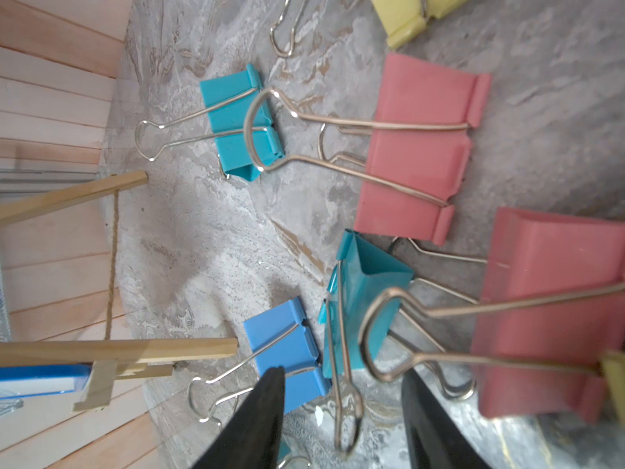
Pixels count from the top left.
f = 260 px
Query: A rope from the camera is just long enough to reach the blue clip located at (x=293, y=354). Would it reach the pink clip located at (x=426, y=92) too?
Result: Yes.
Query: A rangefinder aimed at the blue clip located at (x=293, y=354) accidentally measured the pink clip located at (x=426, y=92) instead. Is the resulting reading for the blue clip located at (x=293, y=354) too low or too high?
Result: Too low.
Query: Suppose a calibration error shifted a marker from the teal clip located at (x=220, y=88) to the pink clip located at (x=426, y=92). In which direction is the shift, left or right?
Result: Right.
Query: Poking the blue clip located at (x=293, y=354) so it drifts toward the pink clip located at (x=426, y=92): left or right side, as the camera sees it?
Result: Left.
Query: If fog creeps into the image from the bottom edge, which of the teal clip located at (x=220, y=88) or the blue clip located at (x=293, y=354) is swallowed first?
Result: The blue clip.
